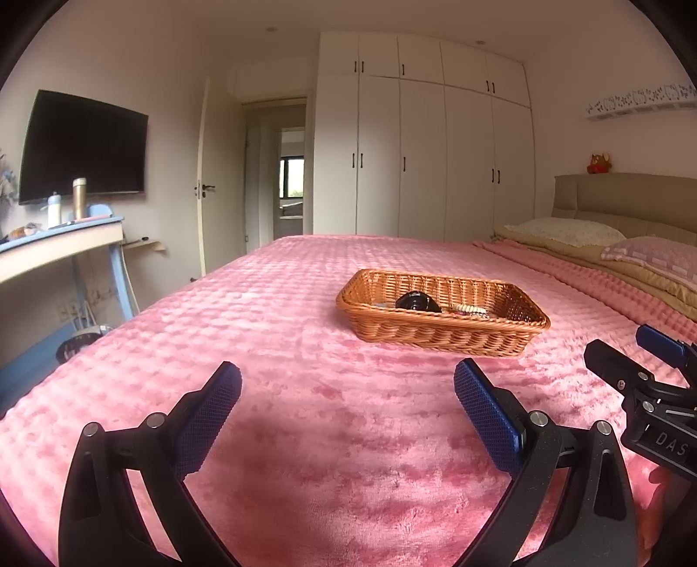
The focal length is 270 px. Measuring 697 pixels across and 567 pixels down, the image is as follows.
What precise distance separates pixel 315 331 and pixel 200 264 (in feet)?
7.05

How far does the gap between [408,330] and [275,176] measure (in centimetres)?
403.5

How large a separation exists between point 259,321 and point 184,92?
227.7 cm

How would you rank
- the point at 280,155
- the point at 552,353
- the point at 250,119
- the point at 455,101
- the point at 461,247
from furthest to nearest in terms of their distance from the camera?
the point at 280,155, the point at 250,119, the point at 455,101, the point at 461,247, the point at 552,353

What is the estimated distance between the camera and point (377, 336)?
345mm

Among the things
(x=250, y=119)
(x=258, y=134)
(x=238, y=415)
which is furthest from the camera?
(x=258, y=134)

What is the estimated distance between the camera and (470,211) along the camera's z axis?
6.907 ft

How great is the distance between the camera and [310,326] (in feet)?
1.28

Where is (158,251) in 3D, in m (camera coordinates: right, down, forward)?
(-1.380, -0.272, 1.581)

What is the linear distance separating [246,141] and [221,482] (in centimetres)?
430.9

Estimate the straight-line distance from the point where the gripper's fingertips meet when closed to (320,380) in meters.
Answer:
0.15

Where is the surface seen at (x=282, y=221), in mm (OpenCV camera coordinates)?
(-1122, -1142, 4416)

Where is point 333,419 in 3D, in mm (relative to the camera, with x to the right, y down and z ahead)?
(-13, 112, 211)

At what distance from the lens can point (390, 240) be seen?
1398mm

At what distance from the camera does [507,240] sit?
1369mm

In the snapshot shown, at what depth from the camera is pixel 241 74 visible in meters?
2.11

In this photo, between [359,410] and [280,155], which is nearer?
[359,410]

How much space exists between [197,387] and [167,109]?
2.17m

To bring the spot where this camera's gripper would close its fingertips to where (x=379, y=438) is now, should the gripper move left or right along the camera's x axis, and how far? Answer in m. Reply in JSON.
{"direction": "right", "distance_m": 0.025}

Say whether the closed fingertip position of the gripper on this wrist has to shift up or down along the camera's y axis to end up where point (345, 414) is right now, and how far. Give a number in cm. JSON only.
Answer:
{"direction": "down", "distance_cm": 7.6}

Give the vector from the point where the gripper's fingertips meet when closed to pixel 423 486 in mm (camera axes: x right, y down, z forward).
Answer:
(52, 101, 12)

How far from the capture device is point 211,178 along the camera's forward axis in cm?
207.5

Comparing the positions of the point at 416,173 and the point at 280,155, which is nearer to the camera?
the point at 416,173

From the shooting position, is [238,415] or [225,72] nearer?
[238,415]

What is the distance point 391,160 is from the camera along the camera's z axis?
200.7 cm

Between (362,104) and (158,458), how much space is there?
2.41 metres

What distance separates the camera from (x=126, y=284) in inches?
33.99
